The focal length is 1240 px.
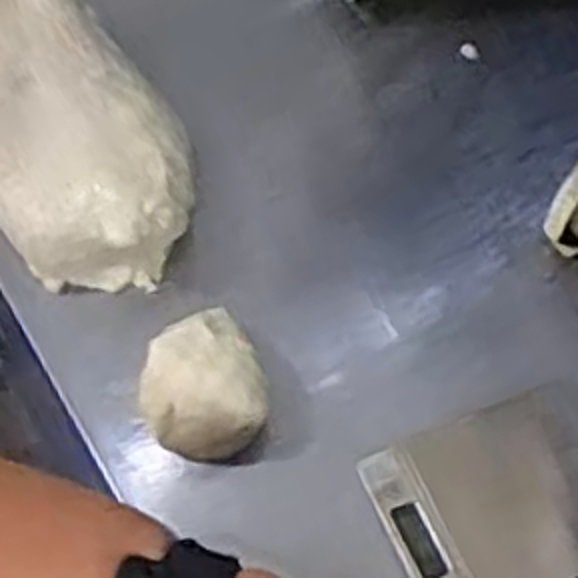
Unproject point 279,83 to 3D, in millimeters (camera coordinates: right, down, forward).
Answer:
(-7, -139, 854)

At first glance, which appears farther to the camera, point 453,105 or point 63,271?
point 453,105

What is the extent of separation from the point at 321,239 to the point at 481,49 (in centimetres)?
16.0

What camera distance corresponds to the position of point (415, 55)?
0.824 m

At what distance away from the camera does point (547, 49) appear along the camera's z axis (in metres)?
0.792

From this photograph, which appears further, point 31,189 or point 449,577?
point 31,189

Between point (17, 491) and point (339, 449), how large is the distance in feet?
1.008

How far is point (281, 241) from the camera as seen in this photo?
81.2cm

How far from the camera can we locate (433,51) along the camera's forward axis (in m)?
0.818

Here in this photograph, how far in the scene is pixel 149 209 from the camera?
2.196ft

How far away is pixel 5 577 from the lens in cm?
33.9

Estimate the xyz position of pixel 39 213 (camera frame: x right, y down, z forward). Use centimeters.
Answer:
(-13.7, -4.1, 68.8)

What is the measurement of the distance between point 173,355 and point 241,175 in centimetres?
23.4

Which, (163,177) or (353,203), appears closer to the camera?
(163,177)

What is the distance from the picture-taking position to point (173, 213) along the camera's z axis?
2.236 feet

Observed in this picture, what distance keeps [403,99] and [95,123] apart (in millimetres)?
212

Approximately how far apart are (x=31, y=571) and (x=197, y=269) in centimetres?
49.6

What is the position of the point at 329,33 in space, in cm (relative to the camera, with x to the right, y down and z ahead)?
(2.7, -17.3, 85.2)

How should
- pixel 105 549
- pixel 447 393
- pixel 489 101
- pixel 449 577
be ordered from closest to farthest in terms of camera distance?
pixel 105 549, pixel 449 577, pixel 447 393, pixel 489 101

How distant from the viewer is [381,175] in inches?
31.61

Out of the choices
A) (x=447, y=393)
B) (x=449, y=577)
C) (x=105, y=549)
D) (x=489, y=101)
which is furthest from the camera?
(x=489, y=101)

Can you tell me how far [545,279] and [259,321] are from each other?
0.596 ft

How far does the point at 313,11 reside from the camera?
0.857m
